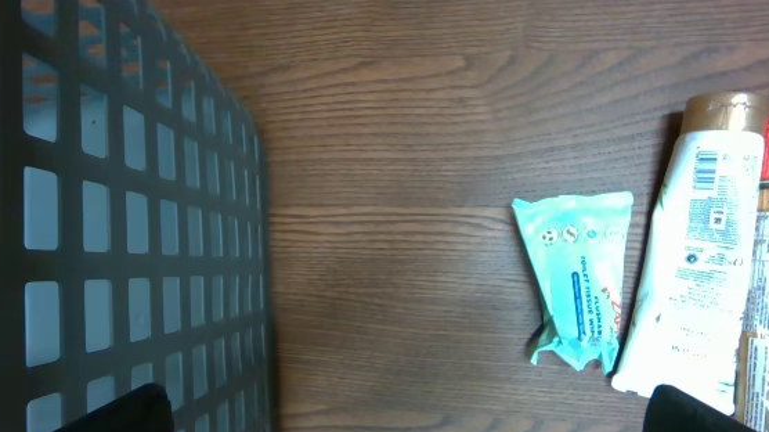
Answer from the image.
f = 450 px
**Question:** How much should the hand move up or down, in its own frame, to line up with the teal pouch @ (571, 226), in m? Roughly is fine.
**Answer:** You'd move 0.05 m down.

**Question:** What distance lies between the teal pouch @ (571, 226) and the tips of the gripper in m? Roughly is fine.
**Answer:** Looks like 0.26 m.

